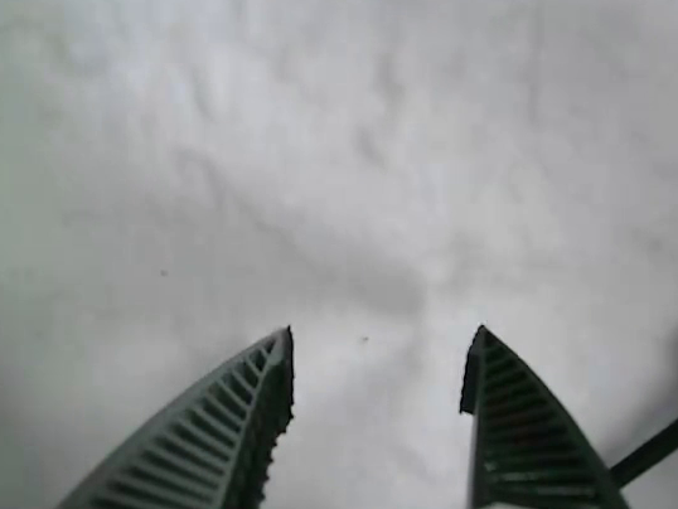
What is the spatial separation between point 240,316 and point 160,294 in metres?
0.021

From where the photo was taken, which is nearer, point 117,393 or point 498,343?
point 498,343

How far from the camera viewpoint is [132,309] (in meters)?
0.146

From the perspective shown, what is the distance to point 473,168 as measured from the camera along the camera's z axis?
13.2 cm

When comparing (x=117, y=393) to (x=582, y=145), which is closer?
(x=582, y=145)

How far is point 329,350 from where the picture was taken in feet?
0.475

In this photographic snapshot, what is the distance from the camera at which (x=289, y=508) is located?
0.511 feet

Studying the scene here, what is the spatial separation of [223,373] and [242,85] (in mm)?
66

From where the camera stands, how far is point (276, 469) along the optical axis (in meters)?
0.153

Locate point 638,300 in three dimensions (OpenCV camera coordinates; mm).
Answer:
(70, 11, 136)

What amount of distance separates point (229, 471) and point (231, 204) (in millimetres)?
69

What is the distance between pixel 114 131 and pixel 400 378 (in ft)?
0.306

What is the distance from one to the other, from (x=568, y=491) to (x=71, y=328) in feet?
0.405

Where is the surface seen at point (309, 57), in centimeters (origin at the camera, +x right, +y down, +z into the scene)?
(-0.7, -4.5, 12.9)

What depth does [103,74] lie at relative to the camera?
0.438 ft

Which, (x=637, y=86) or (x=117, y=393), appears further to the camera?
(x=117, y=393)

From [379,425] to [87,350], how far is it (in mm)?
79

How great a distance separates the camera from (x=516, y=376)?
10.6 cm

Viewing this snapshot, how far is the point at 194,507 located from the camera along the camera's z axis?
81 millimetres

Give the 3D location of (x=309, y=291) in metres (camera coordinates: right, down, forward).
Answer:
(-0.007, 0.009, 0.142)

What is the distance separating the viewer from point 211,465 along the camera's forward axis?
88 mm
